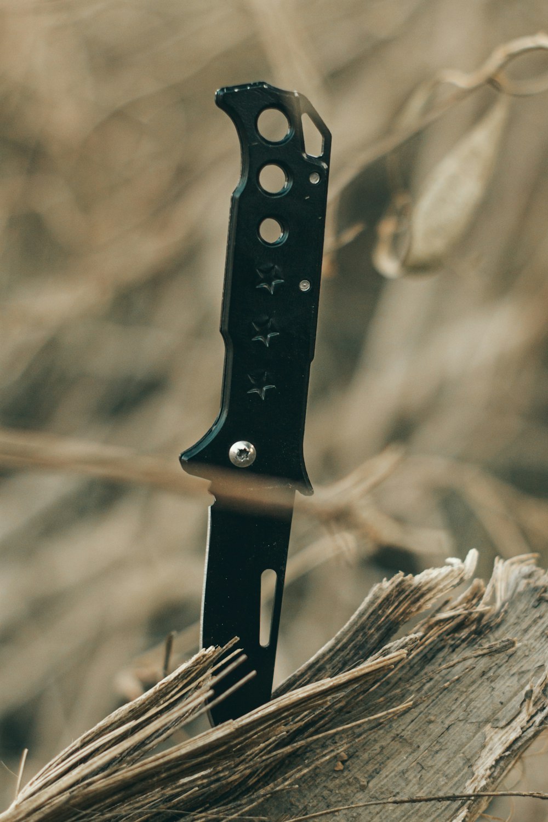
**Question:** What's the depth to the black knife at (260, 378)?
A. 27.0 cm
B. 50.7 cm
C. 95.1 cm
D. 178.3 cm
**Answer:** A

